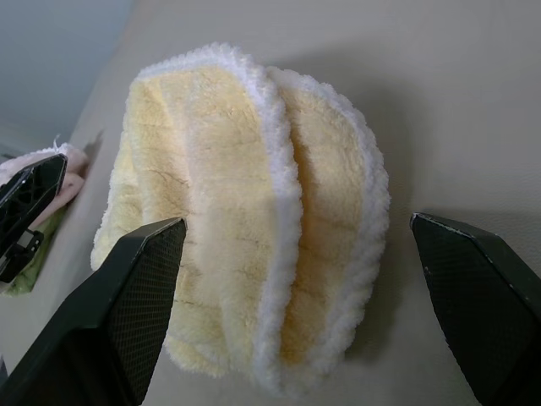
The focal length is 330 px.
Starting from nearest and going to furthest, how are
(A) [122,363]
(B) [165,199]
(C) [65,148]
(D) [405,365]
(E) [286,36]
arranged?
(A) [122,363], (D) [405,365], (B) [165,199], (E) [286,36], (C) [65,148]

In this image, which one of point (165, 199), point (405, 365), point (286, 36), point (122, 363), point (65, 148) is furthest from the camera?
point (65, 148)

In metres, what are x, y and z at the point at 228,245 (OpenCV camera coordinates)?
(-0.012, 0.013, 0.102)

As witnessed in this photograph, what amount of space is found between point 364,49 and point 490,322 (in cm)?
10.9

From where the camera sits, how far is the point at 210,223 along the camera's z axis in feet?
0.36

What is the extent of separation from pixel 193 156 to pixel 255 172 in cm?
3.2

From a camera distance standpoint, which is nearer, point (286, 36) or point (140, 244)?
point (140, 244)

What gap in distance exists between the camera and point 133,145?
0.14m

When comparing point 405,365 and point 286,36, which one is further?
point 286,36

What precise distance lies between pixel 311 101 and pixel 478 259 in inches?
2.18

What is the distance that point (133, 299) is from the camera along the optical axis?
6.5cm

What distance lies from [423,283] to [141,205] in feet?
0.37

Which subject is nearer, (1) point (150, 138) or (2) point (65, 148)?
(1) point (150, 138)

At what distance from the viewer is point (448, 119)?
0.10m

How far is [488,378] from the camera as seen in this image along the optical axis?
2.58 inches

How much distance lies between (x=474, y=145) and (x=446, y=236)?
0.03m

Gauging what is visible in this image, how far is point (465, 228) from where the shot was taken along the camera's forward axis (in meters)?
0.08

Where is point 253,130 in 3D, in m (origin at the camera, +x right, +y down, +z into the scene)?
(-0.004, -0.021, 0.098)

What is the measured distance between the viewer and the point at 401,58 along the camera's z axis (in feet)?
0.39

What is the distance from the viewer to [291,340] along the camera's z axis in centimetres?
8.6

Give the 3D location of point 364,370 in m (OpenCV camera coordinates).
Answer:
(0.027, 0.046, 0.091)

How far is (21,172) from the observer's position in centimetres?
21.0
